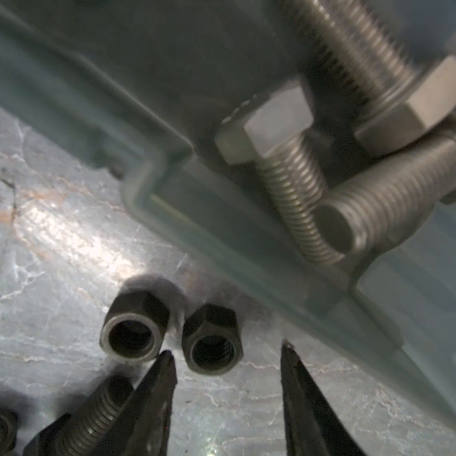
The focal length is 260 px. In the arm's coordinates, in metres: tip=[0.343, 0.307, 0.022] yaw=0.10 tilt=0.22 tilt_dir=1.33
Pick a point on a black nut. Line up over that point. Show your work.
Black nut: pixel (213, 341)
Going straight down, the gripper lands at: (234, 370)
Gap right in the image ≈ -0.008 m
Gap up in the image ≈ 0.007 m
Image right, in the arm's axes = (cos(yaw), sin(yaw)) = (cos(0.10), sin(0.10)) = (0.995, 0.100)
Image up, in the arm's axes = (-sin(yaw), cos(yaw)) = (-0.100, 0.995)
Move = gap right × image right + gap up × image up = -0.008 × (0.995, 0.100) + 0.007 × (-0.100, 0.995) = (-0.009, 0.006) m
Target = tip + move = (0.343, 0.307) + (-0.009, 0.006) = (0.334, 0.313) m
Distance to move = √((-0.009)² + 0.006²) = 0.011 m
Lined up before the move (within 0.02 m)? 0.011 < 0.02, so yes
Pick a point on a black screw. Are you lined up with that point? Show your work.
Black screw: pixel (96, 414)
Going straight down, the gripper lands at: (234, 370)
Gap right in the image ≈ -0.051 m
Gap up in the image ≈ -0.013 m
Image right, in the arm's axes = (cos(yaw), sin(yaw)) = (cos(0.10), sin(0.10)) = (0.995, 0.100)
Image up, in the arm's axes = (-sin(yaw), cos(yaw)) = (-0.100, 0.995)
Move = gap right × image right + gap up × image up = -0.051 × (0.995, 0.100) + (-0.013) × (-0.100, 0.995) = (-0.049, -0.018) m
Target = tip + move = (0.343, 0.307) + (-0.049, -0.018) = (0.294, 0.289) m
Distance to move = √((-0.049)² + (-0.018)²) = 0.052 m
Lined up (within 0.02 m)? 0.052 ≥ 0.02, so no
